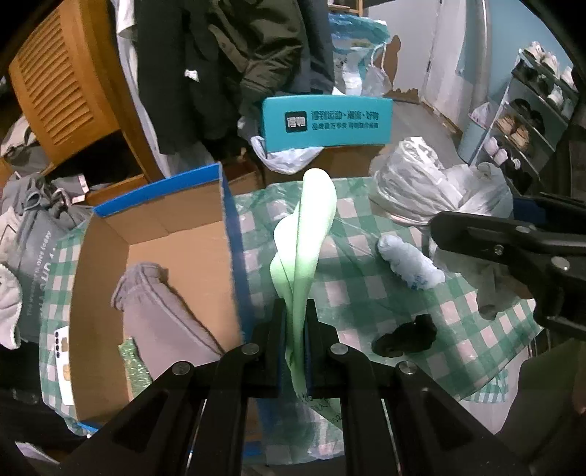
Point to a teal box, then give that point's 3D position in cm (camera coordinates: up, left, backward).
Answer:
(326, 123), at (29.6, -8.4, -47.9)

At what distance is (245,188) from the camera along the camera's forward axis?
0.715m

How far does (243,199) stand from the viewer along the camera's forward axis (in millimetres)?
358

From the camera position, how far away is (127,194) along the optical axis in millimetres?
245

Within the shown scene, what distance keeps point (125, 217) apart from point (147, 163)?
500 millimetres

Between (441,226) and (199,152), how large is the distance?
82.6cm

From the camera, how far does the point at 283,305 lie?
0.362 ft

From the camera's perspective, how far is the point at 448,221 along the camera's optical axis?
0.270 feet

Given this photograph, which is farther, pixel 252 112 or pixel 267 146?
pixel 267 146

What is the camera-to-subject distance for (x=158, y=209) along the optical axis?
28.7cm

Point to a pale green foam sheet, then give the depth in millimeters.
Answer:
(307, 234), 124 millimeters

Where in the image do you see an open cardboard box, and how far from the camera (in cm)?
[230,263], 18.5 cm

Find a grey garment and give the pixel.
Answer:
[164, 311]

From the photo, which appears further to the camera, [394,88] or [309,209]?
[394,88]

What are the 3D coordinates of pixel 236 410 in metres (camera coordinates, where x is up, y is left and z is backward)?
(-0.046, 0.015, -0.049)

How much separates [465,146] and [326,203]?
1.454m

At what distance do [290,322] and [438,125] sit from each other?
1853mm

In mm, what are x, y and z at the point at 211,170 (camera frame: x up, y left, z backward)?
(96, 101, -258)

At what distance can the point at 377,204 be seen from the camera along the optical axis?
98 millimetres

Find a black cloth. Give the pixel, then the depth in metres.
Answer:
(407, 337), 0.227 metres

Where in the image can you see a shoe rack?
(531, 117)

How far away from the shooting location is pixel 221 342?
0.257 m

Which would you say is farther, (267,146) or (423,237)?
(267,146)
